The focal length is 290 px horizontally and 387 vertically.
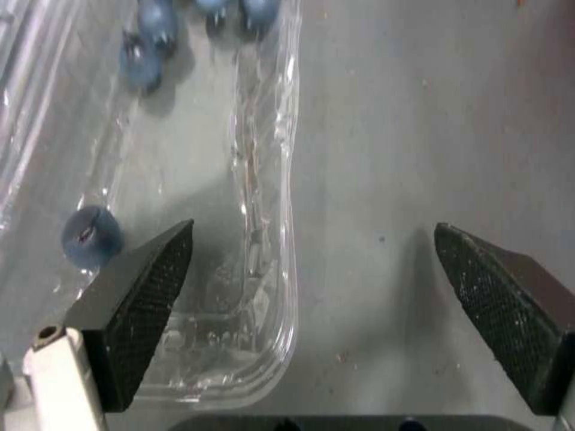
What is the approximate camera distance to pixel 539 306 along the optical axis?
7.2cm

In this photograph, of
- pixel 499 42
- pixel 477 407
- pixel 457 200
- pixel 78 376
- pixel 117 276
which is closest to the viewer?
pixel 78 376

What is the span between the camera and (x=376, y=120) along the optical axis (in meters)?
0.148

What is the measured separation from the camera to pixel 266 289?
0.119 meters

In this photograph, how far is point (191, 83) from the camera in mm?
149

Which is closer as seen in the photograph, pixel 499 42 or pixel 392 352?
pixel 392 352

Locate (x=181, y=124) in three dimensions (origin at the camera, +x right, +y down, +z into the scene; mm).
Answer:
(-53, -35, 143)

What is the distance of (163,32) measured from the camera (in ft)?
0.482

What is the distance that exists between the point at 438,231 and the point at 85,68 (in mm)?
185

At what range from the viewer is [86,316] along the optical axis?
0.229 feet

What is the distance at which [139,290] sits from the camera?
7.9 cm

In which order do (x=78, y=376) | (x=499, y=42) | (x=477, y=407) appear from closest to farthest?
(x=78, y=376) < (x=477, y=407) < (x=499, y=42)

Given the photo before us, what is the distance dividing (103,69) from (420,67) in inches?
6.81

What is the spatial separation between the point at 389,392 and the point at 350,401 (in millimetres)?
15

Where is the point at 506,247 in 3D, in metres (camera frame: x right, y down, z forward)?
(0.095, 0.009, 0.126)

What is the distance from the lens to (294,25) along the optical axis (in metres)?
0.168

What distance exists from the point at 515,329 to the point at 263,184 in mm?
97

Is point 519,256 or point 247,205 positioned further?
point 247,205

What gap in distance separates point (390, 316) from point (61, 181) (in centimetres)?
15.2

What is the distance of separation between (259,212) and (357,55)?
0.091 meters

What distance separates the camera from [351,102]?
0.151 meters

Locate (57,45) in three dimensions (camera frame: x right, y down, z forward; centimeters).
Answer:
(-12.5, -7.1, 15.6)

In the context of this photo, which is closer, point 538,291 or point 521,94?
point 538,291
